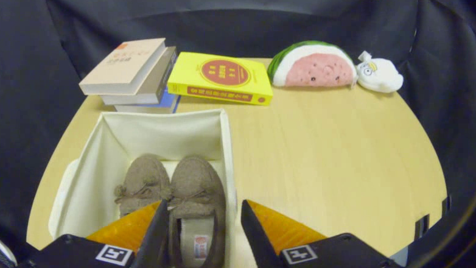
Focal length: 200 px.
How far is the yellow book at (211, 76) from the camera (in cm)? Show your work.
Real size: about 26.5 cm
Endpoints: (172, 71), (270, 84)
Size in the image = sqrt((270 - 172)^2 + (84 - 71)^2) = 99 px
Depth = focal length * real size / size in the image = 200 * 26.5 / 99 = 53.5 cm
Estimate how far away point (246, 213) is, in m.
0.122
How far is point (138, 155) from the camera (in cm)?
33.0
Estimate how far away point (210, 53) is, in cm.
79.5
